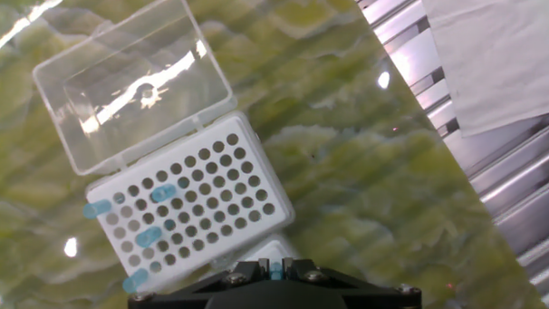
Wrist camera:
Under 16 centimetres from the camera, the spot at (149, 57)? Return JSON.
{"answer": false}
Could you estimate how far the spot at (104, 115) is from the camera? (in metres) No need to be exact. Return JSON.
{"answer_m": 0.33}
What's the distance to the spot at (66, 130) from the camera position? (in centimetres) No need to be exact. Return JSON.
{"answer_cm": 33}
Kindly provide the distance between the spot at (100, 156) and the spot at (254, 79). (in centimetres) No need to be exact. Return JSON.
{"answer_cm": 14}
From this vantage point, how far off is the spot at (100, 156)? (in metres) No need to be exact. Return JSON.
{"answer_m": 0.33}
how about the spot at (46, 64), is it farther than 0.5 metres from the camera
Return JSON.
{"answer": false}
